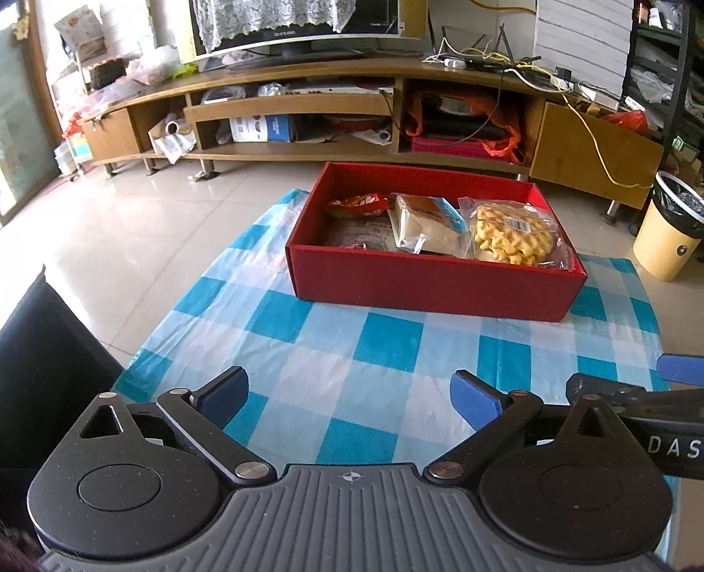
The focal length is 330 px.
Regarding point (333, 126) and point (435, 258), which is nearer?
point (435, 258)

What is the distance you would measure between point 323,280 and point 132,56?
67.14 inches

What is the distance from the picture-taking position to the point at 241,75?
81.7 cm

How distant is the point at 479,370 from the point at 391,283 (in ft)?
0.368

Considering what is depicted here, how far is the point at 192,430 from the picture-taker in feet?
0.239

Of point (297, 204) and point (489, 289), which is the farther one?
point (297, 204)

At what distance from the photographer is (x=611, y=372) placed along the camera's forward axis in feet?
0.839

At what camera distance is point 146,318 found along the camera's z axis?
68.5 cm

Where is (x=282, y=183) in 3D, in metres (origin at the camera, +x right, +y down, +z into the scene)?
(-0.231, -0.384, 1.048)

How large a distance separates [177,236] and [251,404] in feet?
2.720

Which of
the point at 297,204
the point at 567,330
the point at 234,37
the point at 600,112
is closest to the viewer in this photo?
the point at 567,330

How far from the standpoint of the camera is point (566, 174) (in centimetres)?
75.4

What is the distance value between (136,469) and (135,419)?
0.031m

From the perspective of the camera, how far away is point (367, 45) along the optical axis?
3.150 ft

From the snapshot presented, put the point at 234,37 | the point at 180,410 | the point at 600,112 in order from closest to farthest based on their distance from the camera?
the point at 180,410, the point at 600,112, the point at 234,37

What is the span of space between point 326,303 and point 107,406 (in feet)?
0.858

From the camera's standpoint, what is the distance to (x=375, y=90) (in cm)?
75.1

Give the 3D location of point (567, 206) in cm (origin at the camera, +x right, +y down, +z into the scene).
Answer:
(75.1, -31.6, 93.2)

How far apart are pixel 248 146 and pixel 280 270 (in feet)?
2.795

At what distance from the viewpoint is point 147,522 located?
39mm

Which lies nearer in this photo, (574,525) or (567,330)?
(574,525)

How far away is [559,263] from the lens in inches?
10.22

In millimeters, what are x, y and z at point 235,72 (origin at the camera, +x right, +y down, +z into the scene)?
(-390, -757, 869)
